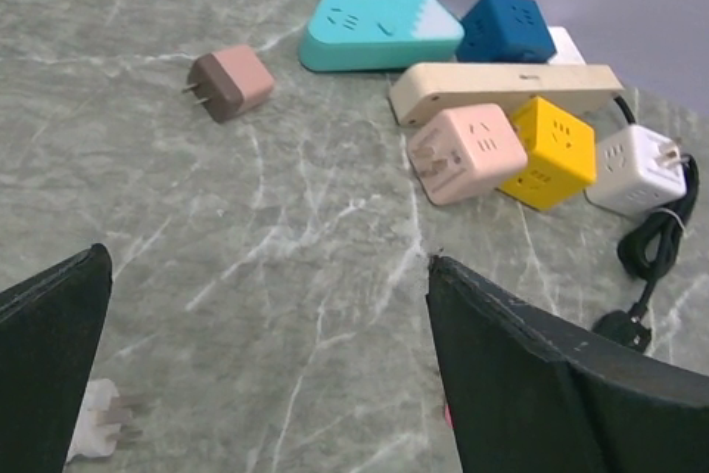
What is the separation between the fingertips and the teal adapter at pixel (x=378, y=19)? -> around 34.7 cm
